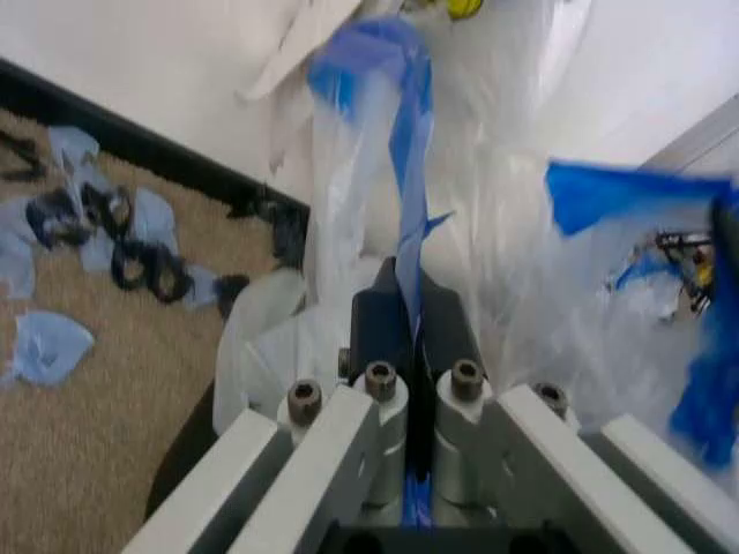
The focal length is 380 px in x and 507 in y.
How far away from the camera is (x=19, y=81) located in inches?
15.58

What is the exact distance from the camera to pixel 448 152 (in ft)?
1.396

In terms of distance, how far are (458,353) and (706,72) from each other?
0.663 meters

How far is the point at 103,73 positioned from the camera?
1.335 feet

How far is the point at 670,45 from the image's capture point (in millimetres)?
485

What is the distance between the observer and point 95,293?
0.404m

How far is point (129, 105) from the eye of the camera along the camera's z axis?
0.438 m

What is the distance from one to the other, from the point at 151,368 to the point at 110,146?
8.45 inches

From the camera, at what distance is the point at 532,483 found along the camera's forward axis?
67 mm

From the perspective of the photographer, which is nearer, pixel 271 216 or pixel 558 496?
pixel 558 496

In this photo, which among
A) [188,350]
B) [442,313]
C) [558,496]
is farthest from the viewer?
[188,350]

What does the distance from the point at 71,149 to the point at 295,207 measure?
277 millimetres

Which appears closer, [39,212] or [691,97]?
[39,212]

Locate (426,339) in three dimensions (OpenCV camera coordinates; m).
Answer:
(0.016, 0.012, 0.103)

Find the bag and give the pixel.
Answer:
(404, 173)

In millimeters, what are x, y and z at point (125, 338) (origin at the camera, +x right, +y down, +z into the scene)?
(-267, 49, 409)

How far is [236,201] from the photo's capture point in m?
0.547

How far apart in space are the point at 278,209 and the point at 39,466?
0.351 m
